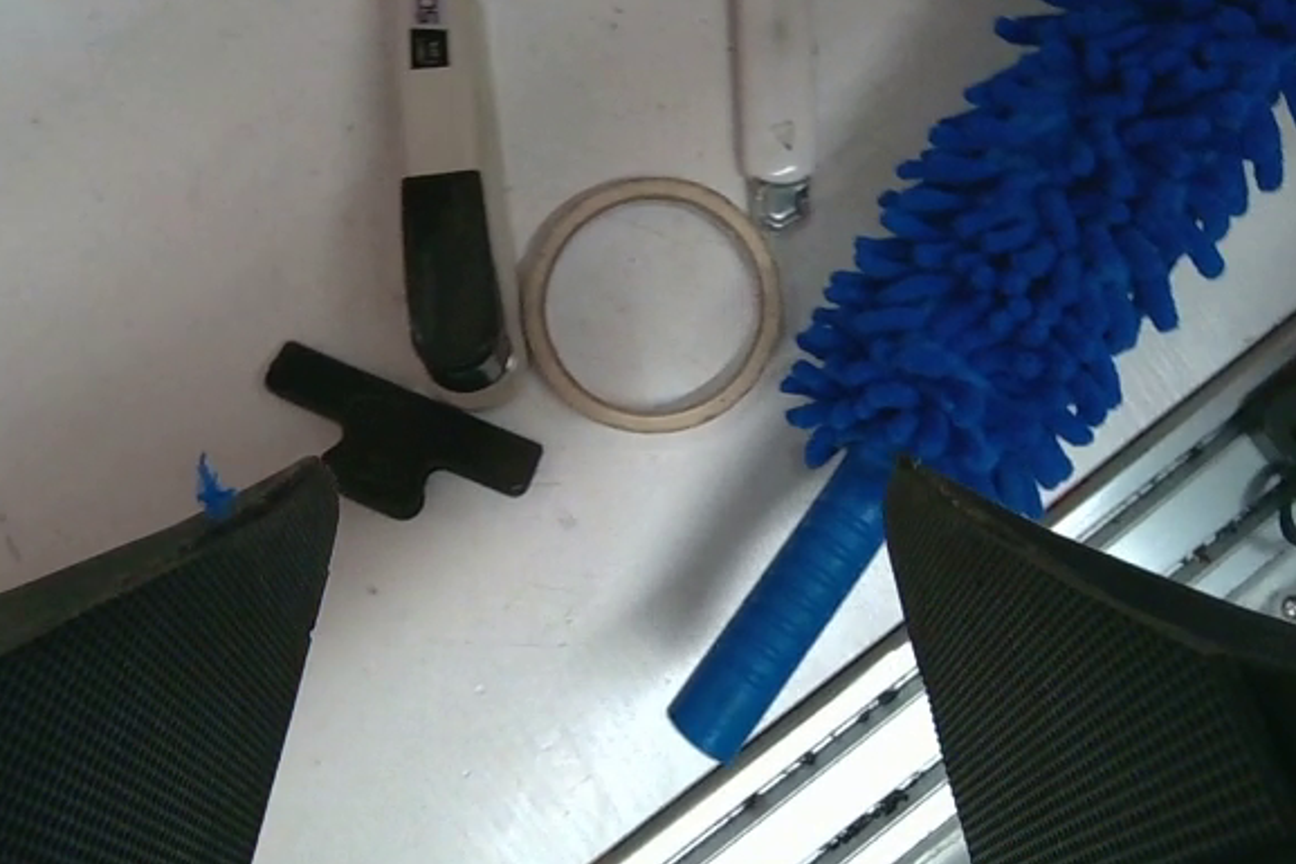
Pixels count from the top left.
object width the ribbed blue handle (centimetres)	2.2
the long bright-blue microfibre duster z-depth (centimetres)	24.8
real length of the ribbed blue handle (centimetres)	9.5
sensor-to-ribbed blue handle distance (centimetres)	25.6
